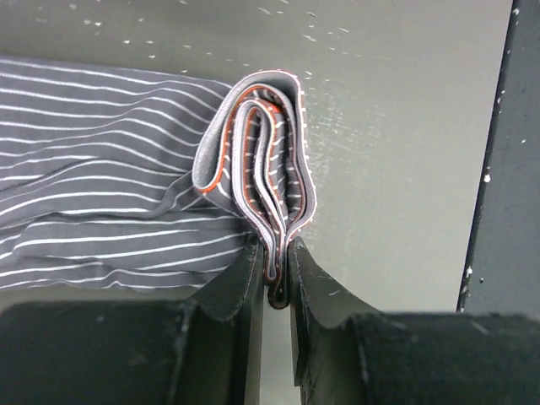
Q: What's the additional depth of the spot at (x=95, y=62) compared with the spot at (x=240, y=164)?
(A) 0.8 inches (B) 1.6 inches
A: A
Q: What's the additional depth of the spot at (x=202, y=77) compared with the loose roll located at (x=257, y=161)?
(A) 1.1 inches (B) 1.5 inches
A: A
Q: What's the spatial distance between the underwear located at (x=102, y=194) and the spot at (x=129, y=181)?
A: 0.4 inches
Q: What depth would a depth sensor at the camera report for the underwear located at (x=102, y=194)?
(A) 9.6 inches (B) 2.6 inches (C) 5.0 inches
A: C
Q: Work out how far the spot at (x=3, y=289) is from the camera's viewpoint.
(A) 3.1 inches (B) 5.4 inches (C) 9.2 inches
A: B
